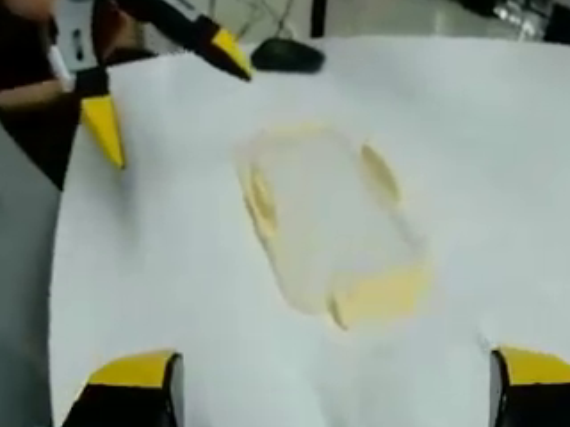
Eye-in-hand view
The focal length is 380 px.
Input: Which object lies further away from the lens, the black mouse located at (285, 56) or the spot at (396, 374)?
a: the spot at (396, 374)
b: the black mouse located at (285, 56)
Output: b
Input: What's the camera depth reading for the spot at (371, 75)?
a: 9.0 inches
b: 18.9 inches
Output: b
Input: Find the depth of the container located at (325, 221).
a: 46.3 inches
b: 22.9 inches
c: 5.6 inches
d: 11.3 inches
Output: d
